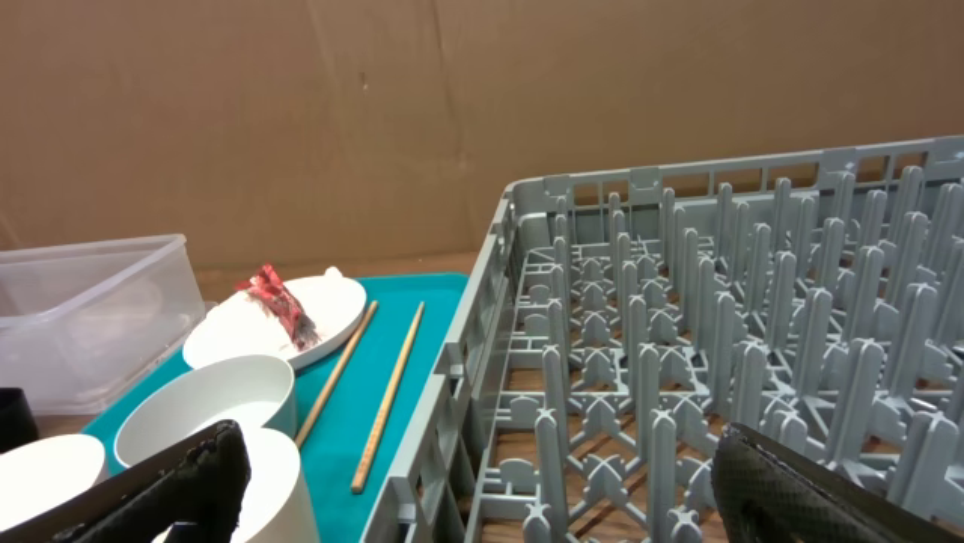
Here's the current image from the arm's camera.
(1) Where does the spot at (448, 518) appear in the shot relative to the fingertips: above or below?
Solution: The spot at (448, 518) appears below the fingertips in the shot.
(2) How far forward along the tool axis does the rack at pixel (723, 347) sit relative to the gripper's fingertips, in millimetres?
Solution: Approx. 188 millimetres.
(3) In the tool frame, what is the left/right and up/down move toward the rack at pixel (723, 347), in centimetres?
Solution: Move the gripper 15.4 centimetres right and 10.2 centimetres down.
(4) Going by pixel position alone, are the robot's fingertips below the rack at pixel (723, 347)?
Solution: Yes.
